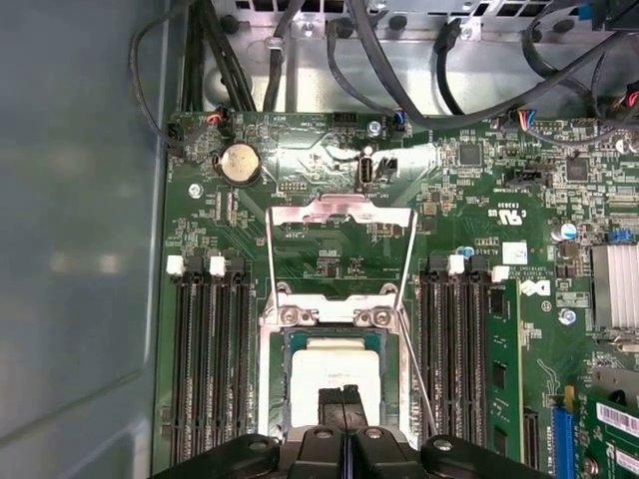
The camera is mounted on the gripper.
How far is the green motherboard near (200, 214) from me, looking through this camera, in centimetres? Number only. 21
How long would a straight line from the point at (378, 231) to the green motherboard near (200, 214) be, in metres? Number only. 0.09
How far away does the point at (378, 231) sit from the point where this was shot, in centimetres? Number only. 21
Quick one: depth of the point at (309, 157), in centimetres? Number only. 21
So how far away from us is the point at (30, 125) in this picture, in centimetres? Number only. 11
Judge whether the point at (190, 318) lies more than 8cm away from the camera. Yep
